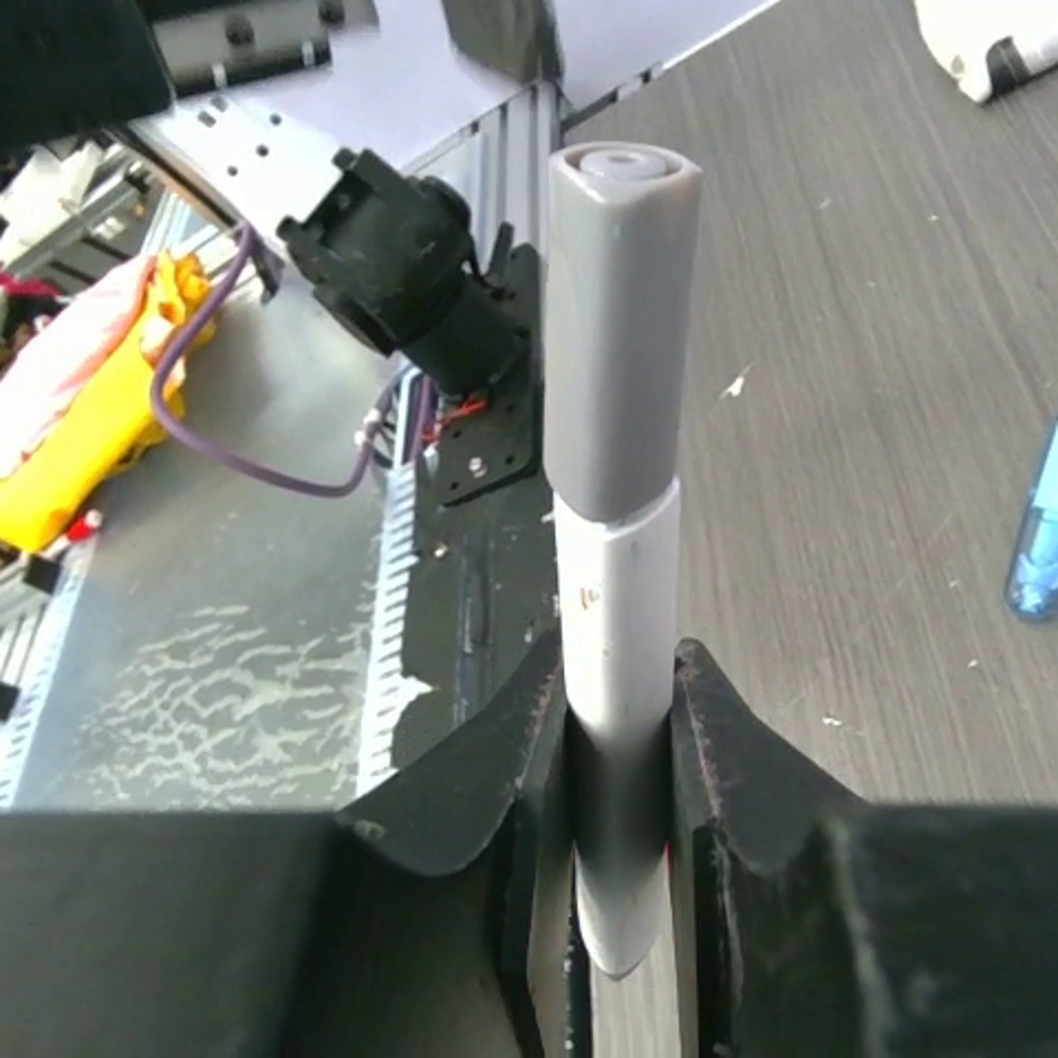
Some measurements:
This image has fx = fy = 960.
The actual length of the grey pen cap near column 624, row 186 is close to 3.3 centimeters.
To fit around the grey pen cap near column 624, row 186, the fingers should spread 1.2 centimeters.
